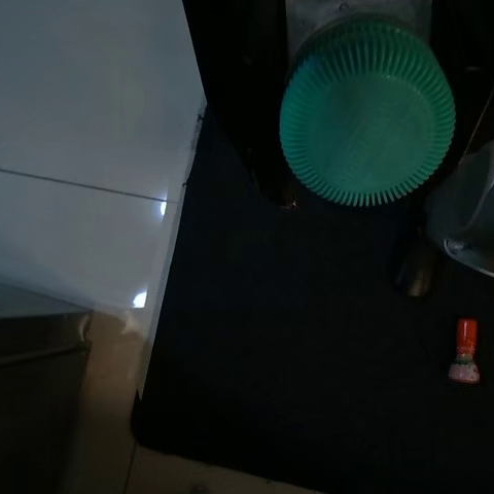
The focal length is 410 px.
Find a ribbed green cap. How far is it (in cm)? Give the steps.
Pixel: (367, 112)
Edges: (326, 198), (410, 30)
Size in the image = √((410 − 326)² + (198 − 30)²) = 188 px
True size ≈ 3.1 cm
Depth = focal length × true size ÷ size in the image = 410 × 3.1 ÷ 188 = 6.8 cm
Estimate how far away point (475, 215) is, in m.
0.266
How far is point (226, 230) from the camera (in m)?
0.604
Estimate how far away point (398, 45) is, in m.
0.063
